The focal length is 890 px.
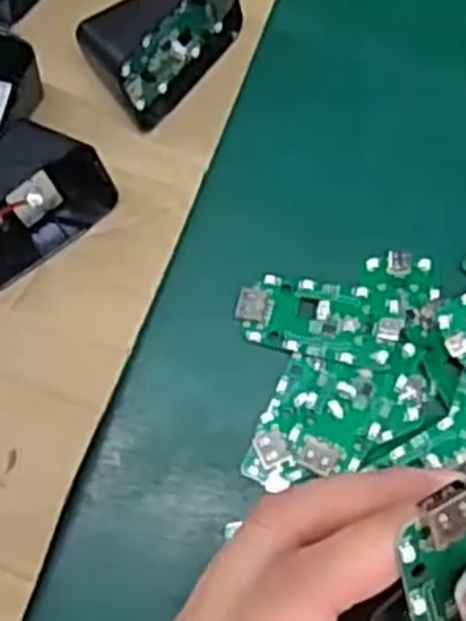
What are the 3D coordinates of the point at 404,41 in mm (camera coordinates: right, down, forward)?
(77, -120, 402)

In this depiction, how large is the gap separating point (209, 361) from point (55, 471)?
0.07 m

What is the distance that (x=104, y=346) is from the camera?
35.1cm

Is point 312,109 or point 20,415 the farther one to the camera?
point 312,109

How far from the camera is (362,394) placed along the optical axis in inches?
13.54

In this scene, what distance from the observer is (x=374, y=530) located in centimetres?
20.6

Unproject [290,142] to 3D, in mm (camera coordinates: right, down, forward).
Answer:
(25, -73, 392)

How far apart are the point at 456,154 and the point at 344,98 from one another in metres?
0.06

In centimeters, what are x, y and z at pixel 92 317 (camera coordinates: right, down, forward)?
(-5.6, 0.3, 35.7)

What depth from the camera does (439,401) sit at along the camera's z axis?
1.151 feet

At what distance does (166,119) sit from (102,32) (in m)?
0.05

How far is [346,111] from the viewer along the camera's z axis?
0.40 metres

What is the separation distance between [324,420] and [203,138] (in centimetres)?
13.3

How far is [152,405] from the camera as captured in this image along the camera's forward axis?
35.7 centimetres

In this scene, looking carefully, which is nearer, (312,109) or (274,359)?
(274,359)

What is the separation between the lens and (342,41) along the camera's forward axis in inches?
15.85

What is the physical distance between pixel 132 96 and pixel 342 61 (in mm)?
98

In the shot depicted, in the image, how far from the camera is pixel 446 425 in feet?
1.11

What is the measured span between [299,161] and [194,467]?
0.14 m

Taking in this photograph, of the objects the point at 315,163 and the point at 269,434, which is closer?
the point at 269,434

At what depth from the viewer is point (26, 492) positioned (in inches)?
13.16
